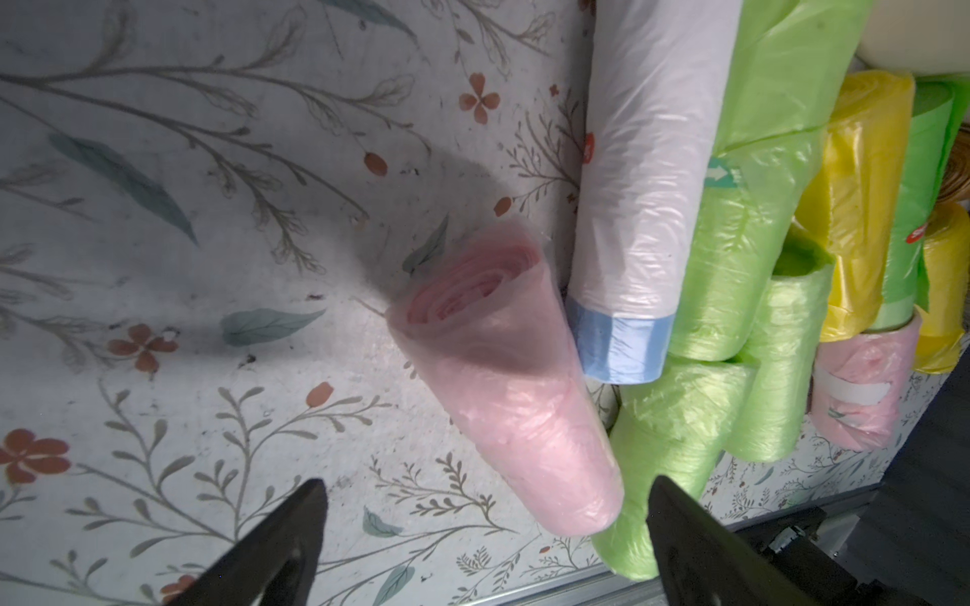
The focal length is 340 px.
- Suppose the pink roll located at [864, 367] and the white roll located at [662, 43] trade spots. Would the pink roll located at [864, 367] then be the one farther left in the image?
- Yes
- If the camera focused exactly on the white roll located at [662, 43], would the pink roll located at [864, 367] be blurred because it lies in front of the focus or behind the focus?
- Behind the focus
- With two side-by-side cameras at this spot, which would have the bigger pixel offset between views: the white roll located at [662, 43] or the pink roll located at [864, 367]?
- The white roll
- A mislabeled point sits on the white roll located at [662, 43] although it was supposed to mark the pink roll located at [864, 367]. Is the mistake an offset to the left or right?
- Left
